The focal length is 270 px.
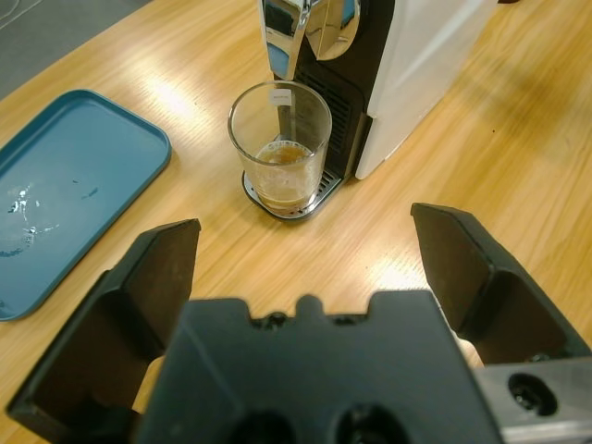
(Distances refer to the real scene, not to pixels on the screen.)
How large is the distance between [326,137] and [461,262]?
0.133m

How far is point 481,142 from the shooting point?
318 mm

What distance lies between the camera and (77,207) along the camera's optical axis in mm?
280

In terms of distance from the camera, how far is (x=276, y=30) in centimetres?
15.2

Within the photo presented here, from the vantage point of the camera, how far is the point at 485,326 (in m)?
0.081

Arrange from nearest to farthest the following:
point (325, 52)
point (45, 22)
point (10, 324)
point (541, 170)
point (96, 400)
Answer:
point (96, 400) < point (325, 52) < point (10, 324) < point (541, 170) < point (45, 22)

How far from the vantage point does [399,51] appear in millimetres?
151

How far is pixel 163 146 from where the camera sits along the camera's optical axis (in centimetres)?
30.6

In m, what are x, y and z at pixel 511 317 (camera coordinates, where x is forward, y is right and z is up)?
(0.072, 0.055, -0.021)

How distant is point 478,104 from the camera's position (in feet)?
1.108

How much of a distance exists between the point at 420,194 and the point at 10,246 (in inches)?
16.59

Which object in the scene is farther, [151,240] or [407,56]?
[407,56]

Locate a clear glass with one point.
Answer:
[280,147]

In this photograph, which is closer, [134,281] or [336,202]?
[134,281]

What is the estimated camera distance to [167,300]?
0.090 meters

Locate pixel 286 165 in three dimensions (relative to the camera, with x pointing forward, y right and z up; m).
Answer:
(0.185, -0.011, 0.050)

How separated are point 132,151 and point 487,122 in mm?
413

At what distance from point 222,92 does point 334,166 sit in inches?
7.31

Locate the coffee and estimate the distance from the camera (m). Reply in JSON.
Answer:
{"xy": [282, 176], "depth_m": 0.199}
